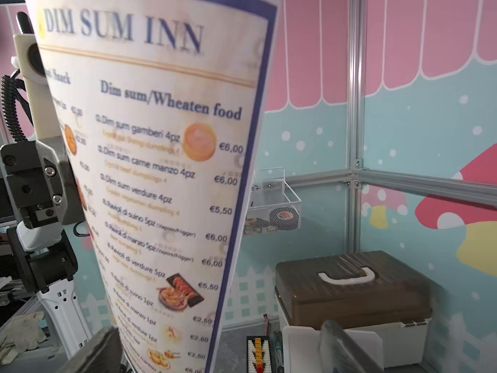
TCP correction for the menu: left: 2cm and up: 9cm
